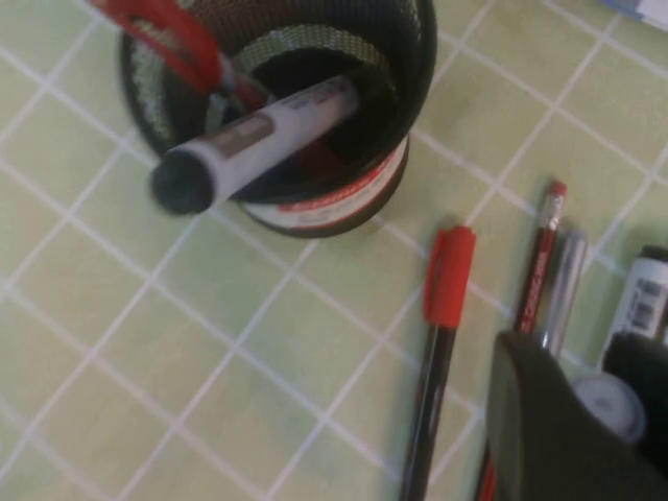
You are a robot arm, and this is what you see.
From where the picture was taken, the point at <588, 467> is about 2.7 inches away.
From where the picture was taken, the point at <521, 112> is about 10.6 inches away.
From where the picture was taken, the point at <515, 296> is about 10.3 inches away.
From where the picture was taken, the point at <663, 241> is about 10.2 inches away.
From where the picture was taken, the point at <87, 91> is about 11.4 inches away.
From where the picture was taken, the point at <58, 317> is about 11.0 inches away.
